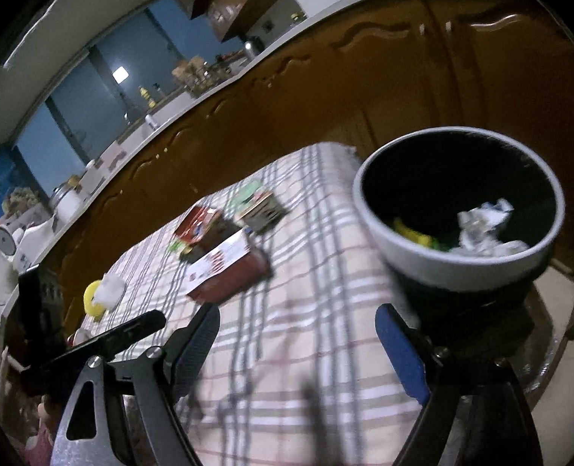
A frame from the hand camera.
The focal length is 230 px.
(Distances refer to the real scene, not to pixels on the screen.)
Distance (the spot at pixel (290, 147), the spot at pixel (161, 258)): 1.32 metres
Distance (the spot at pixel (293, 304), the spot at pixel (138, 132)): 2.06 metres
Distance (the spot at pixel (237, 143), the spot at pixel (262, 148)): 0.18 metres
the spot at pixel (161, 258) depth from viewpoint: 0.41 metres
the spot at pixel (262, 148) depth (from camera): 1.58 metres
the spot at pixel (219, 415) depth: 0.13 metres
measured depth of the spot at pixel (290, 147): 1.53 metres
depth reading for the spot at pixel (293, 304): 0.18 metres
